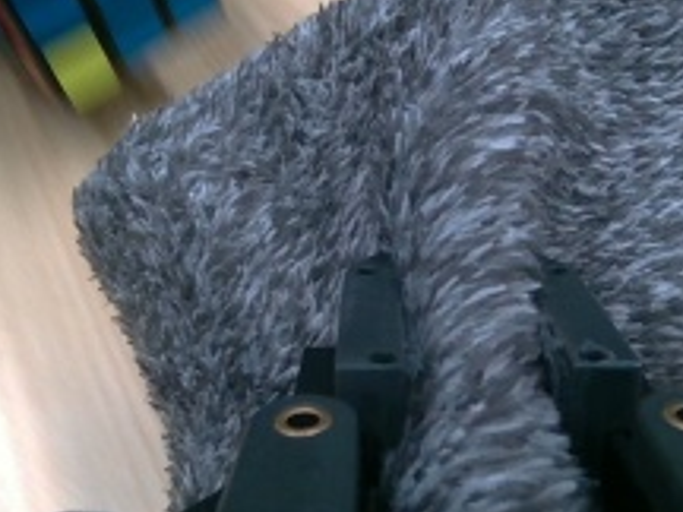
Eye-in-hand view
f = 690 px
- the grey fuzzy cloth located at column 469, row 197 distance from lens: 9.7 centimeters
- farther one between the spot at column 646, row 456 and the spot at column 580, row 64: the spot at column 580, row 64
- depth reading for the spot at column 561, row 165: 10.9 centimeters
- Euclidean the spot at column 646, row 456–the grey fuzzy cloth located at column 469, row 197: 4.4 centimeters
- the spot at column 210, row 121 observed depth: 15.5 centimeters
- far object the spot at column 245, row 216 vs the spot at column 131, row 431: the spot at column 131, row 431
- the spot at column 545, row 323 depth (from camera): 8.4 centimeters
